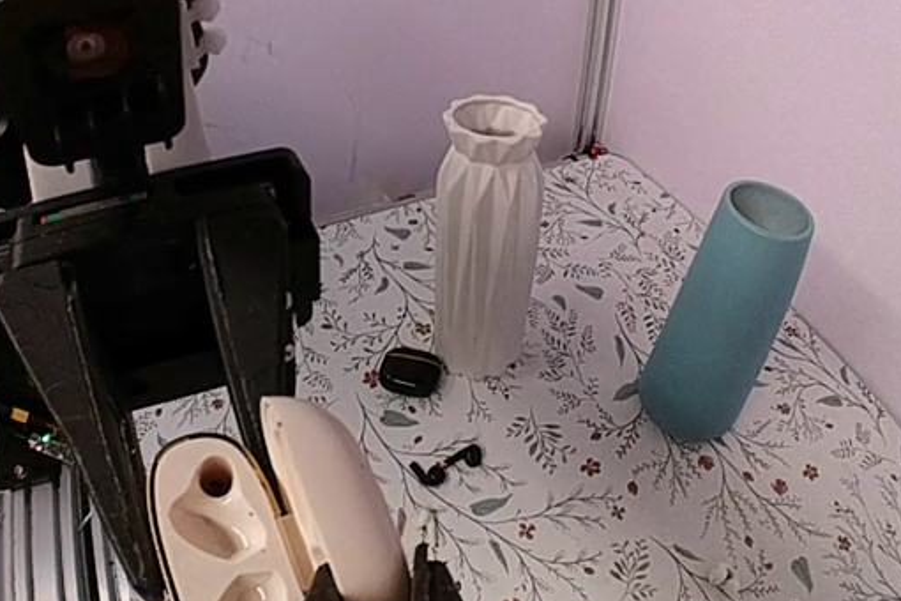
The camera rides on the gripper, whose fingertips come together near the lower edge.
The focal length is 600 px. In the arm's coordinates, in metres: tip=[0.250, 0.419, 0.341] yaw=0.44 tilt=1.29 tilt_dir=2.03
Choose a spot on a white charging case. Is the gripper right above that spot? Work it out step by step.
White charging case: at (241, 562)
Where the gripper would land: (382, 586)
Offset right in the picture ≈ -0.025 m
Offset up in the picture ≈ 0.004 m
Picture right, in the arm's axes = (cos(yaw), sin(yaw)) = (cos(0.44), sin(0.44)) = (0.905, 0.426)
Picture up, in the arm's axes = (-sin(yaw), cos(yaw)) = (-0.426, 0.905)
Move = offset right * picture right + offset up * picture up = -0.025 * (0.905, 0.426) + 0.004 * (-0.426, 0.905) = (-0.024, -0.007) m
Goal = tip + move = (0.250, 0.419) + (-0.024, -0.007) = (0.226, 0.412) m
Length of the move = sqrt((-0.024)^2 + (-0.007)^2) = 0.025 m
Lined up (within 0.02 m)? 0.025 >= 0.02, so no
